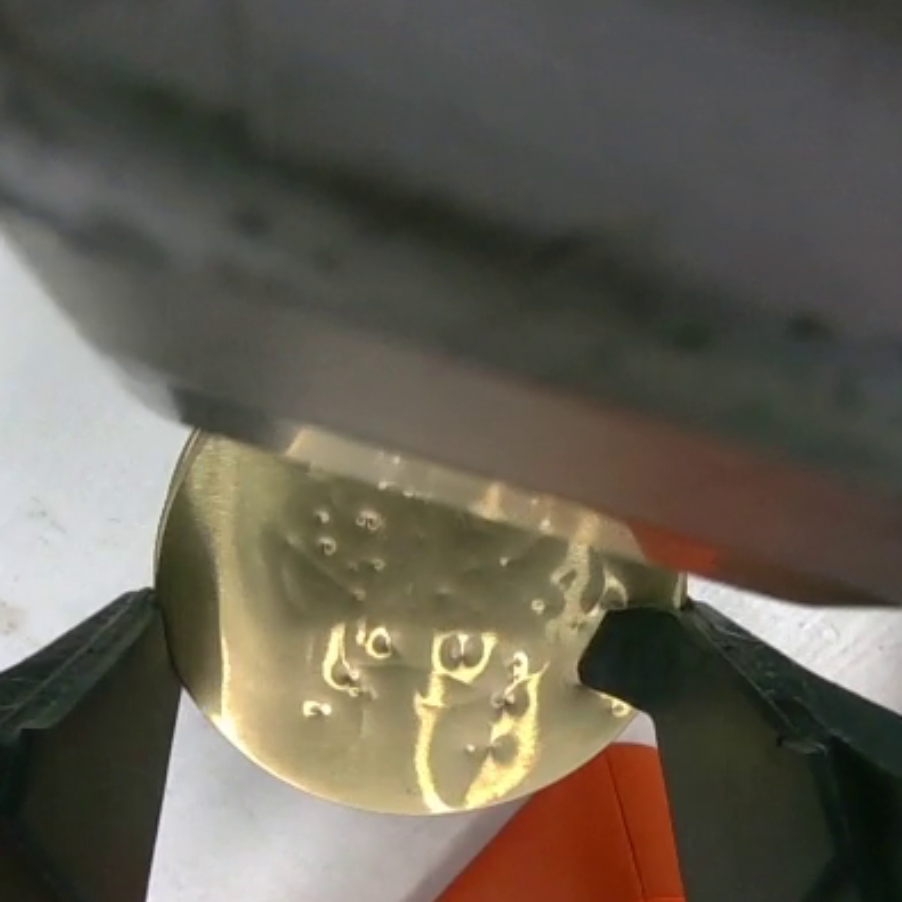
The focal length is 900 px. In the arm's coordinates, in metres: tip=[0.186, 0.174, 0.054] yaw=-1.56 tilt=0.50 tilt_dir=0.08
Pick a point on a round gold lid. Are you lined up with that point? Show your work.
Round gold lid: at (380, 638)
Going straight down, the gripper lands at: (400, 600)
Gap right in the picture ≈ -0.003 m
Gap up in the picture ≈ 0.001 m
Picture right, in the arm's axes = (cos(yaw), sin(yaw)) = (cos(-1.56), sin(-1.56)) = (0.011, -1.000)
Picture up, in the arm's axes = (-sin(yaw), cos(yaw)) = (1.000, 0.011)
Move = gap right × picture right + gap up × picture up = -0.003 × (0.011, -1.000) + 0.001 × (1.000, 0.011) = (0.001, 0.003) m
New position = tip + move = (0.186, 0.174) + (0.001, 0.003) = (0.187, 0.177) m
Distance to move = √(0.001² + 0.003²) = 0.003 m
Lined up (within 0.02 m)? 0.003 < 0.02, so yes
